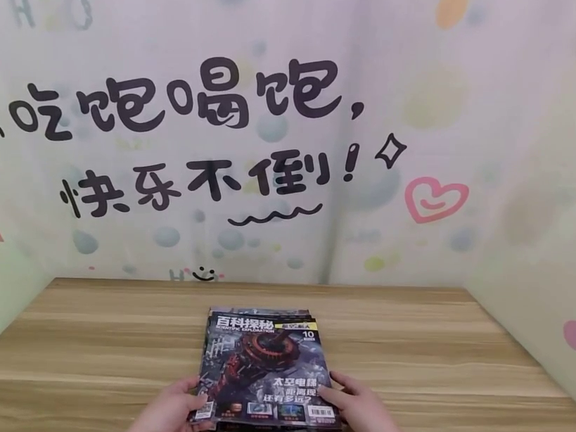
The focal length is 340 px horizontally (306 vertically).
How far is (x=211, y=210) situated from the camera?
713 mm

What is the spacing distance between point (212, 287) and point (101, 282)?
27.6cm

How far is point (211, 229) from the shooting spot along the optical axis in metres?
0.738

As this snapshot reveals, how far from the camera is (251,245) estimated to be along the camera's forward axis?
76.3 centimetres

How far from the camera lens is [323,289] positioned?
0.837m

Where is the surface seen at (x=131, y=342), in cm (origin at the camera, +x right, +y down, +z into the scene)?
(-29.6, 26.5, 60.2)

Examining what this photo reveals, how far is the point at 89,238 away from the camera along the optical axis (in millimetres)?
698

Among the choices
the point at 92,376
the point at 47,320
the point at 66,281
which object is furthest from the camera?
the point at 66,281

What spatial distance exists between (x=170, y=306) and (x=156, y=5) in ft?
2.076

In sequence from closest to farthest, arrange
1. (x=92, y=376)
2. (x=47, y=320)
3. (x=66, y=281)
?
(x=92, y=376)
(x=47, y=320)
(x=66, y=281)

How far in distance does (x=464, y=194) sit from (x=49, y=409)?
0.863 metres

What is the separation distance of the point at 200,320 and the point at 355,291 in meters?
0.380

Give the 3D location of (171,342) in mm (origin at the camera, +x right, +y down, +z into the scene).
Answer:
(-220, 266, 614)

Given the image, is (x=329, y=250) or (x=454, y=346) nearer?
(x=454, y=346)

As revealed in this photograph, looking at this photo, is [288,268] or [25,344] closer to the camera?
[25,344]

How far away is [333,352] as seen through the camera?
0.629 meters

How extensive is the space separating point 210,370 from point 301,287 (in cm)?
35.1

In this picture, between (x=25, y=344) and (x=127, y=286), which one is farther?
(x=127, y=286)

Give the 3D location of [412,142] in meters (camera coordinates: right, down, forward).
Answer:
(0.243, -0.162, 0.711)

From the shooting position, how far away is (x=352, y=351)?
639mm

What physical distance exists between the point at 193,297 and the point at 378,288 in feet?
1.464

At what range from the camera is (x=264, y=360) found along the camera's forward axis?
577 mm

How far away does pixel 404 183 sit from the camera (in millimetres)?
751
